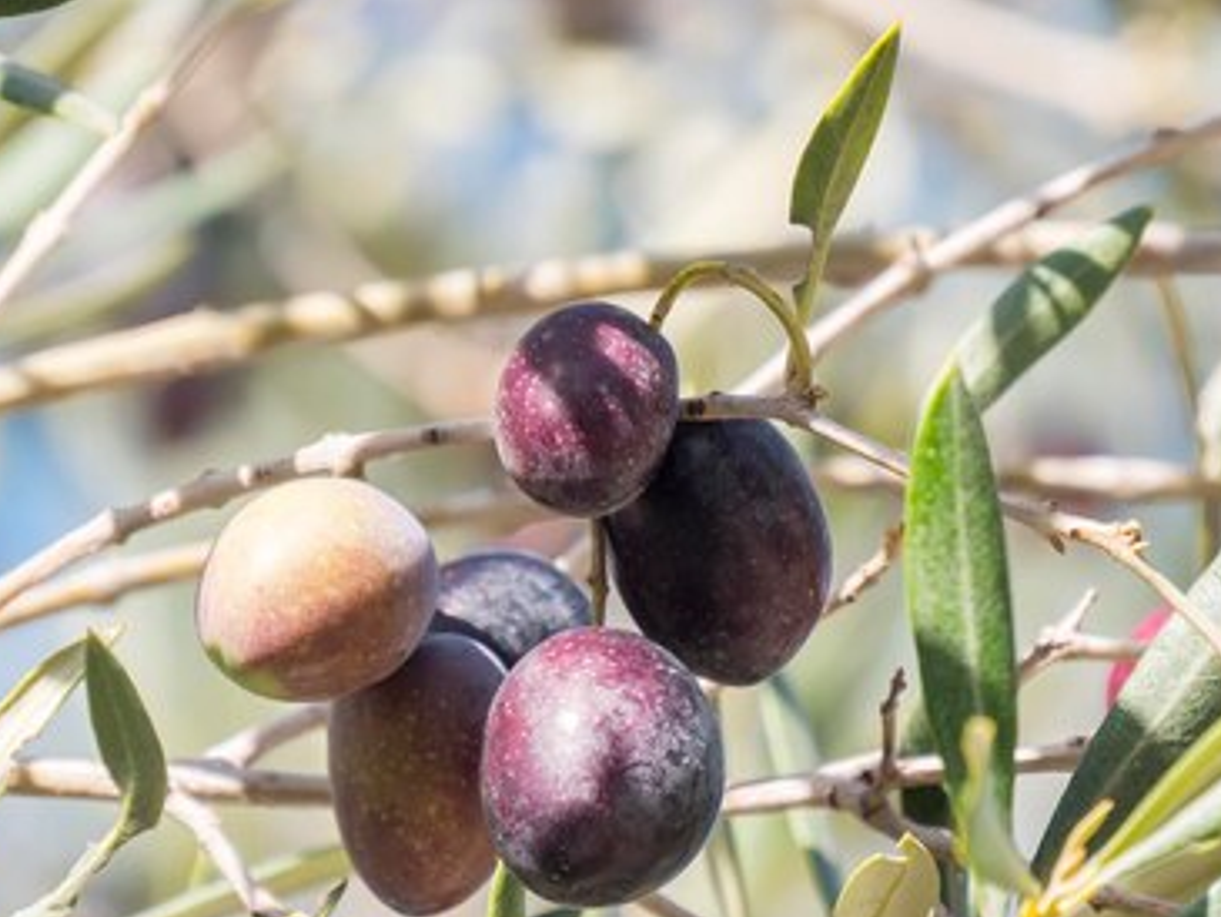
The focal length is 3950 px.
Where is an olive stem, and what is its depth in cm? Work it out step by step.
Position in the image: (767, 299)
Edge pixels: (687, 266), (821, 389)
Size in pixels = √((821 − 687)² + (389 − 266)²) = 182 px
Real size ≈ 1.5 cm
Depth = focal length × real size ÷ size in pixels = 3950 × 1.5 ÷ 182 = 32.6 cm
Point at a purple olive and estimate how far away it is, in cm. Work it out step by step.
Position in the image: (416, 778)
Edge pixels: (406, 915), (429, 637)
Size in pixels = √((429 − 406)² + (915 − 637)²) = 279 px
Real size ≈ 2.4 cm
Depth = focal length × real size ÷ size in pixels = 3950 × 2.4 ÷ 279 = 34.0 cm
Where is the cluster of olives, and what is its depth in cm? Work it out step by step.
Position in the image: (520, 634)
Edge pixels: (332, 774), (794, 453)
Size in pixels = √((794 − 332)² + (774 − 453)²) = 563 px
Real size ≈ 4.7 cm
Depth = focal length × real size ÷ size in pixels = 3950 × 4.7 ÷ 563 = 33.0 cm
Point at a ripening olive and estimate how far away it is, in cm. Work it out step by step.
Position in the image: (600, 768)
Edge pixels: (593, 905), (607, 630)
Size in pixels = √((607 − 593)² + (905 − 630)²) = 275 px
Real size ≈ 2.2 cm
Depth = focal length × real size ÷ size in pixels = 3950 × 2.2 ÷ 275 = 31.6 cm
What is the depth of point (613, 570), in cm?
34.5
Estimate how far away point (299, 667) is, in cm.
33.4
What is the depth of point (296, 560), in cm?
33.0
